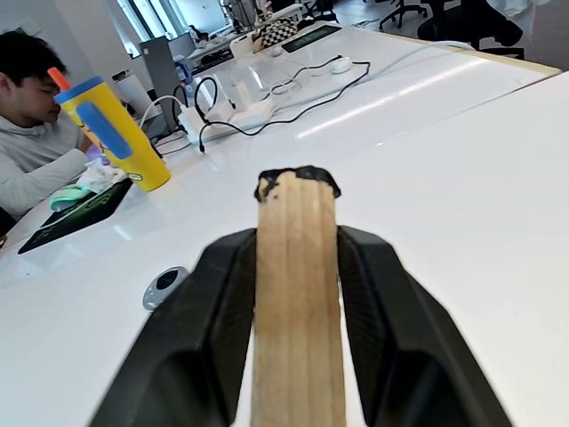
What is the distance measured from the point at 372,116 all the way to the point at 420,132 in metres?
0.107

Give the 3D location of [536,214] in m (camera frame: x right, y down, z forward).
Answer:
(0.196, -0.008, 0.214)

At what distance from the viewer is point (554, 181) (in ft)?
0.754

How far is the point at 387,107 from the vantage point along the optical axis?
453 mm

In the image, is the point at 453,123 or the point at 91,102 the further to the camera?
the point at 91,102

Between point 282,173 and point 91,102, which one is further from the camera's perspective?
point 91,102

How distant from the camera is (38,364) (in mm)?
296

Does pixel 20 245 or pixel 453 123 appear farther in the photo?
pixel 20 245

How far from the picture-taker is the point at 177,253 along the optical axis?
14.07 inches

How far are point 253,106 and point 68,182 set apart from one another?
670mm

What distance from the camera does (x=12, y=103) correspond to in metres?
0.872

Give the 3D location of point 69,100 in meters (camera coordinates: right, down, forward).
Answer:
(-0.362, -0.204, 0.442)

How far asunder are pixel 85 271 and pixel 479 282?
497 mm

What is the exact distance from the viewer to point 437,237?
232 mm

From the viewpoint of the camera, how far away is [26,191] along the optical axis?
2.605 ft

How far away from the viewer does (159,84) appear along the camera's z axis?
0.794 m

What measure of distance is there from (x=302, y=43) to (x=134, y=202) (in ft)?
3.434

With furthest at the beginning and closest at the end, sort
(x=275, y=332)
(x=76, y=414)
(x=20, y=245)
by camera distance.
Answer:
(x=20, y=245)
(x=76, y=414)
(x=275, y=332)

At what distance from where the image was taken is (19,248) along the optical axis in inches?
23.37

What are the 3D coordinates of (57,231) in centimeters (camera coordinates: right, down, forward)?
(-49.9, 1.3, 57.9)

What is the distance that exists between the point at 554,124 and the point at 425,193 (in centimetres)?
15.8

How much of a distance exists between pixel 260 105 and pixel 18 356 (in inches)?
24.13

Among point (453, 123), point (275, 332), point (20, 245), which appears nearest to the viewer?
point (275, 332)
